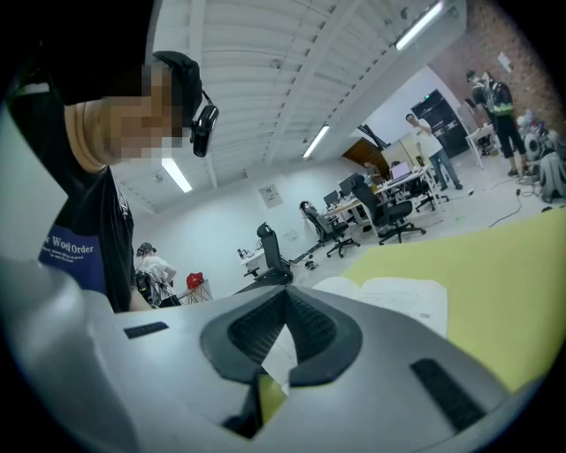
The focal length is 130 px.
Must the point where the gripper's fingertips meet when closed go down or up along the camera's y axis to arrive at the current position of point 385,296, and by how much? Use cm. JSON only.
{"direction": "down", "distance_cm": 8.2}

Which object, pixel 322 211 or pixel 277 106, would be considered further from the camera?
pixel 322 211

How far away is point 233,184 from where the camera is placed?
343.9 cm

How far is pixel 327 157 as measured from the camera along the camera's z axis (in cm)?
461.6

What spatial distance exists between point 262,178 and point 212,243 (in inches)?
86.17

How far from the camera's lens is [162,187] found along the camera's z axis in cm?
226.4

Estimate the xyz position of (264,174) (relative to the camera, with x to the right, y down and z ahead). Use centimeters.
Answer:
(-54.3, -136.1, 369.0)

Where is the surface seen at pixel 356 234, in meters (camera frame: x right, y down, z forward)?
(1.750, 0.291, 2.939)

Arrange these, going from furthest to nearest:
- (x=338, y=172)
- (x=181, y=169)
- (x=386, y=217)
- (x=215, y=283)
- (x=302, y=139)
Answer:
(x=338, y=172) → (x=302, y=139) → (x=215, y=283) → (x=181, y=169) → (x=386, y=217)

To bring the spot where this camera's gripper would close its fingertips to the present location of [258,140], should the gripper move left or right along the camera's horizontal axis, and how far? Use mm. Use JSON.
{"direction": "left", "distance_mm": 556}

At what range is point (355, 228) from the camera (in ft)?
11.105

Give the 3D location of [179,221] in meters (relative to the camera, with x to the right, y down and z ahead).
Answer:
(-2.595, -0.006, 2.803)

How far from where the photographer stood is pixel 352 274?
38.9 cm

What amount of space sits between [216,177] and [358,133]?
527.5 centimetres

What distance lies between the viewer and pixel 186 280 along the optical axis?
2567 mm

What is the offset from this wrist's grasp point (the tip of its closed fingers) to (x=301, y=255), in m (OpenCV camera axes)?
(0.480, 0.852, 3.412)

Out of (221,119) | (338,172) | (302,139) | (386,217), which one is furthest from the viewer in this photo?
(338,172)

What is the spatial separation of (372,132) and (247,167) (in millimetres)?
5997

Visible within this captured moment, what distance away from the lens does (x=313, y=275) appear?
7.159ft

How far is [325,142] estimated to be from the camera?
150.61 inches

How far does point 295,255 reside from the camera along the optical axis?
3.473m

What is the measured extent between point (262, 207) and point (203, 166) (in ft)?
5.704

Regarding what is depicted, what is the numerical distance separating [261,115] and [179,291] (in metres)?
4.174

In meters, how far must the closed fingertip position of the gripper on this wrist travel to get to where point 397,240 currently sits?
2.254

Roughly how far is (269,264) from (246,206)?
2.042 meters

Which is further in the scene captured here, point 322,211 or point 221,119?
point 322,211

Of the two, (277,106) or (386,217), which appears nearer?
(386,217)
